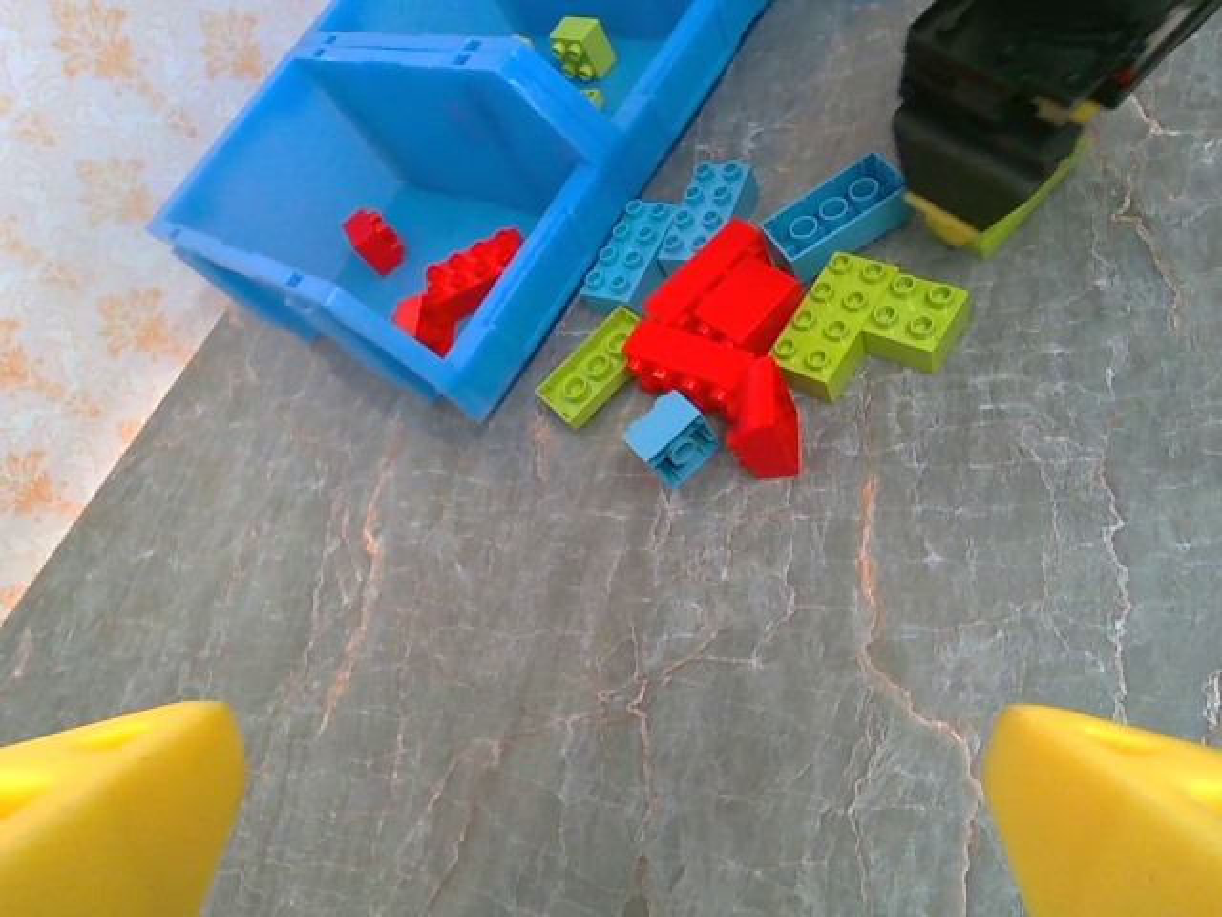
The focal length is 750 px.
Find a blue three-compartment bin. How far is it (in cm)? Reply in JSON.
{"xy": [409, 109], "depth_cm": 44.3}
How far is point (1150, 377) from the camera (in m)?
0.281
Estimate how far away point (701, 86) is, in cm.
42.6
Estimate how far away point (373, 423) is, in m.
0.454
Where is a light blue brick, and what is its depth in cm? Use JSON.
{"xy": [860, 205], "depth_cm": 34.8}
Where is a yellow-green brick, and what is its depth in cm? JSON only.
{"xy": [583, 383], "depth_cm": 38.6}
